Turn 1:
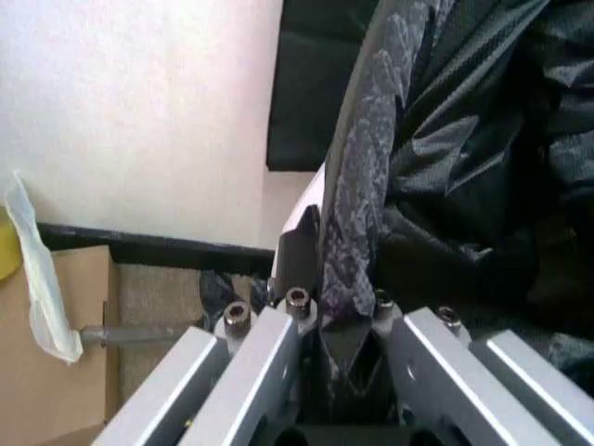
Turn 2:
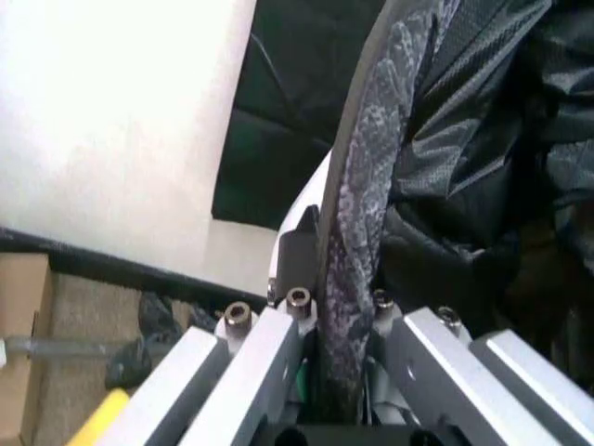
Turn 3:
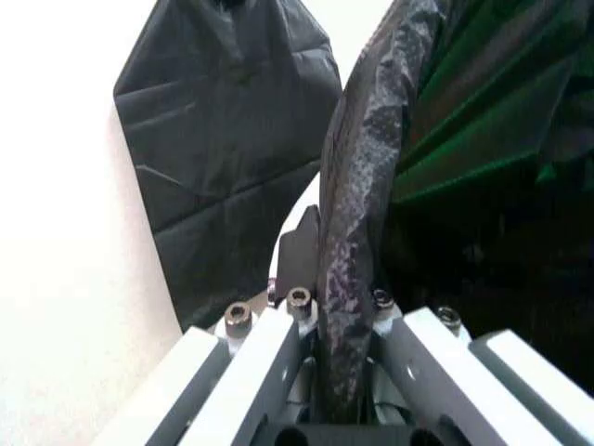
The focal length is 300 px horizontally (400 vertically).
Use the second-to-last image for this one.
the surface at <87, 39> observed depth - 11.8 in
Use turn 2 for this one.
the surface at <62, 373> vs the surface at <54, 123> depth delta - 2.5 in
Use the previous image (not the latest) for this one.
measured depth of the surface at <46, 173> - 14.9 in
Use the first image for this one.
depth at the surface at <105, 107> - 13.0 in
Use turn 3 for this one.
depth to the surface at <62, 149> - 12.4 in
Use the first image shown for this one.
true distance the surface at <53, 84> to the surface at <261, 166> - 9.0 in
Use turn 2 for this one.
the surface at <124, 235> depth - 17.5 in
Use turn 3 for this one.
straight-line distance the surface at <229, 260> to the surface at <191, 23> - 8.5 in
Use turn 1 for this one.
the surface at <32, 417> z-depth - 11.9 in
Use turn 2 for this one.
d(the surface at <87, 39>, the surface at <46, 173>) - 6.3 in
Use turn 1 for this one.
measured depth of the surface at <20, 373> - 12.5 in
